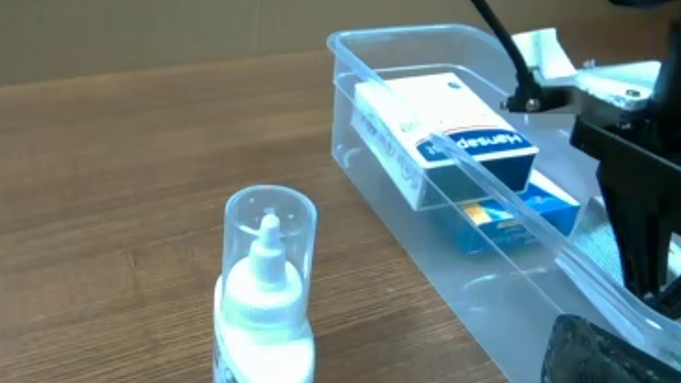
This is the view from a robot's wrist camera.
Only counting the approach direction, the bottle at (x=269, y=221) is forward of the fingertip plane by 87 mm.
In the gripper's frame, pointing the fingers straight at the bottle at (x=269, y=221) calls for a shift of 4 mm to the right and 37 mm down.
